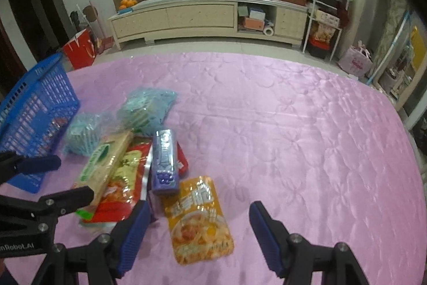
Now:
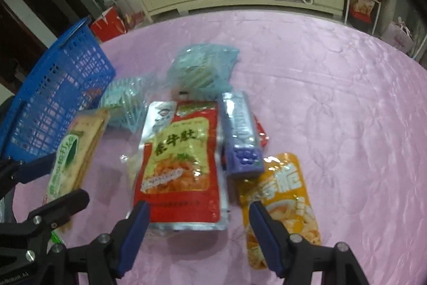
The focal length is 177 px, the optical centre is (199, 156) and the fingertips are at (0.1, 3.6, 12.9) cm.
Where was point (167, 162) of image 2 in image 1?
[107, 182]
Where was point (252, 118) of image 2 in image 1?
[176, 150]
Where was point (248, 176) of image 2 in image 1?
[168, 193]
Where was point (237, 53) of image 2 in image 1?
[176, 95]
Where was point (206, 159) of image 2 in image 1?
[134, 180]
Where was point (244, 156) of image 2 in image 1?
[163, 178]
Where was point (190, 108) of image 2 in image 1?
[130, 143]
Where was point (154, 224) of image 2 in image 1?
[95, 225]
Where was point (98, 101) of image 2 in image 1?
[65, 130]
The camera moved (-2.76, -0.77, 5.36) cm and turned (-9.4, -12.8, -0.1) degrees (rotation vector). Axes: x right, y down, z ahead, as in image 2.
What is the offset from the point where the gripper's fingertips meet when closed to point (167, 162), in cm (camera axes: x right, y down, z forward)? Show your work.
In image 1: (107, 182)
Lens distortion: too large to triangulate
Depth ≈ 13.5 cm
Right of the camera = (x - centre x) × depth / focal length = (167 - 199) × 13.5 / 177 = -2.4 cm
Down from the camera = (y - centre y) × depth / focal length = (162 - 156) × 13.5 / 177 = 0.5 cm
From the fingertips = (right, down, depth) - fingertips = (-2.4, 0.5, 13.5) - (0.1, 3.6, 12.9) = (-2.5, -3.1, 0.6) cm
If I closed now, would that point be between the fingertips? no
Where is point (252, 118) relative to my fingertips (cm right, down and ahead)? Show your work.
In image 1: (176, 150)
Lens distortion: too large to triangulate
Depth ≈ 14.0 cm
Right of the camera ≈ 4.5 cm
Down from the camera ≈ -3.2 cm
From the fingertips = (right, down, depth) - fingertips = (4.5, -3.2, 14.0) - (0.1, 3.6, 12.9) = (4.4, -6.8, 1.1) cm
If I closed now, would that point be between the fingertips? no
